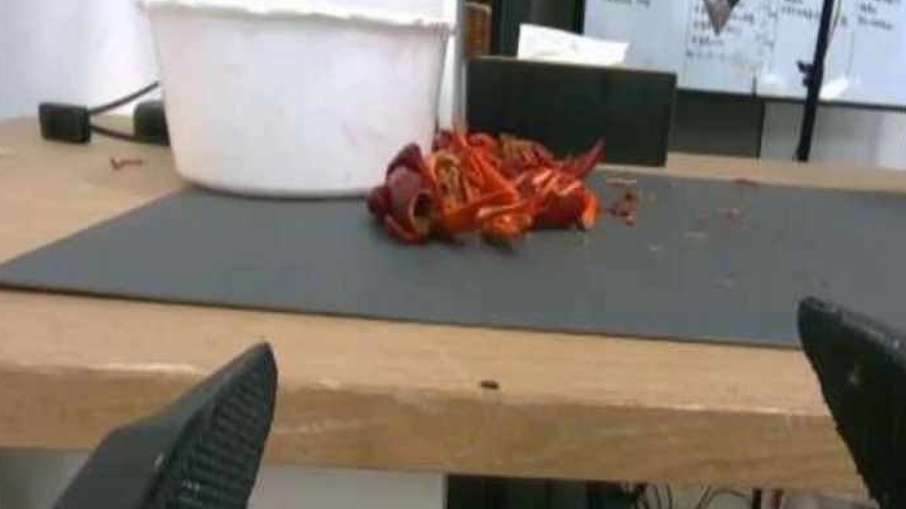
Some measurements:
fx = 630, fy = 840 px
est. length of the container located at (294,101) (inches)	7.0
